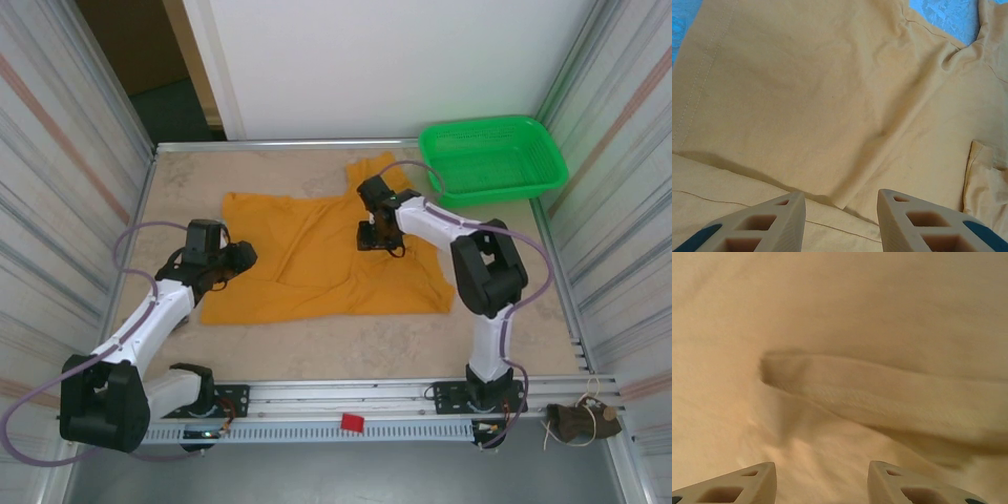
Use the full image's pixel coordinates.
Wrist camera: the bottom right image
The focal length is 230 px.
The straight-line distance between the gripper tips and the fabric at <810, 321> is 0.072 m.
